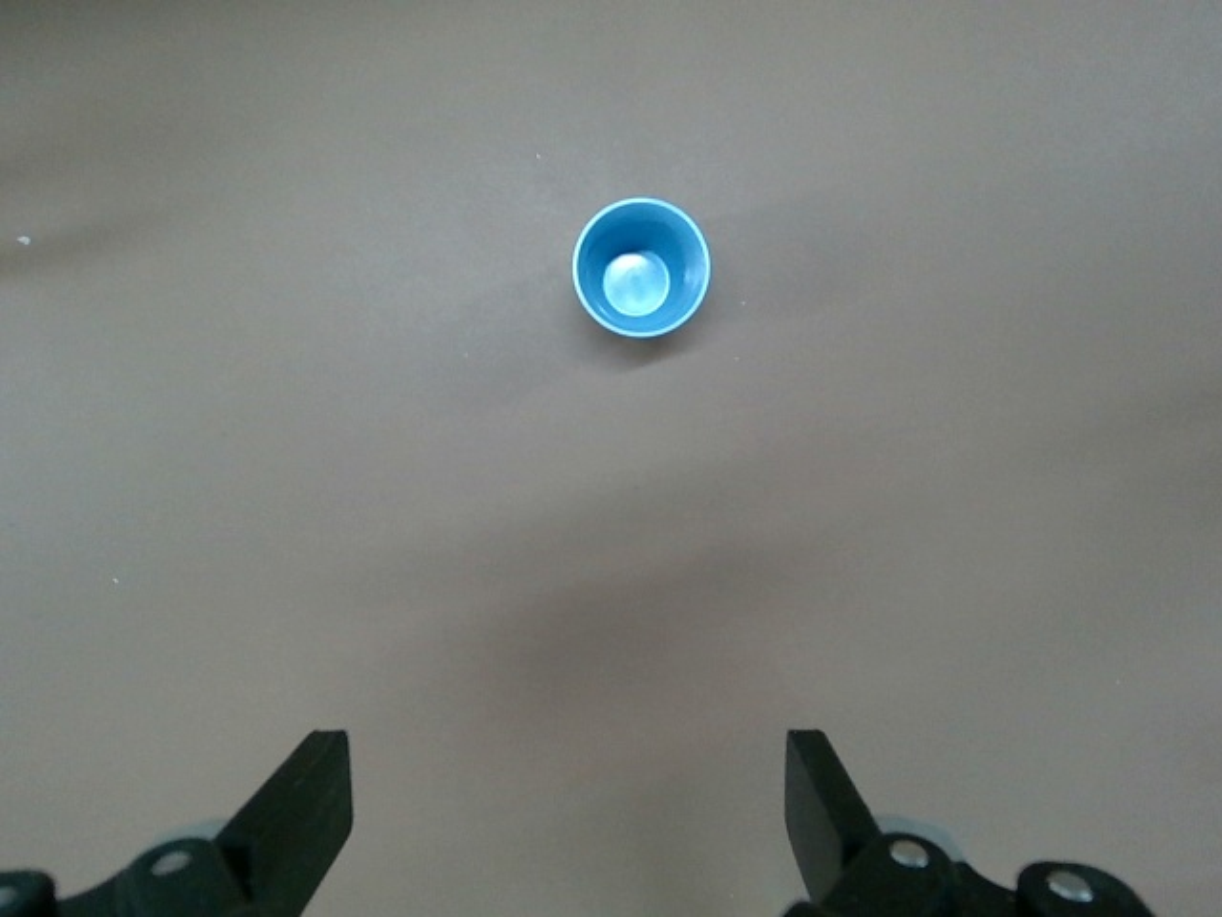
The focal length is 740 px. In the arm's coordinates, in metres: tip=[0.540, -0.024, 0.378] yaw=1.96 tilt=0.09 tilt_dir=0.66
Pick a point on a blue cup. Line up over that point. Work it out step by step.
Blue cup: pixel (642, 266)
Going straight down, the gripper lands at: (589, 459)
Error right in the picture ≈ 0.040 m
Error up in the picture ≈ 0.136 m
Picture right, in the arm's axes = (cos(yaw), sin(yaw)) = (cos(1.96), sin(1.96)) = (-0.379, 0.925)
Picture up, in the arm's axes = (-sin(yaw), cos(yaw)) = (-0.925, -0.379)
Move = error right · picture right + error up · picture up = 0.040 · (-0.379, 0.925) + 0.136 · (-0.925, -0.379) = (-0.141, -0.015) m
Target = tip + move = (0.540, -0.024) + (-0.141, -0.015) = (0.399, -0.039) m
Length of the move = √((-0.141)² + (-0.015)²) = 0.142 m
Lined up before moving (within 0.02 m)? 0.142 ≥ 0.02, so no
